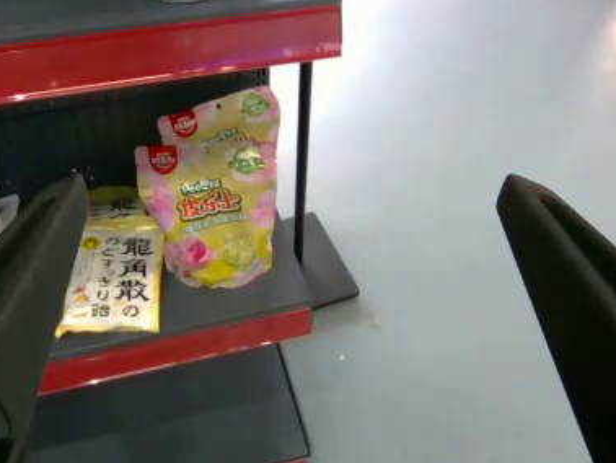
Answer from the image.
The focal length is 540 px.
Prompt: Is the yellow packet located at <206, 181> small enough across to fit a 12 centimetres opening? Return a boolean.
Response: false

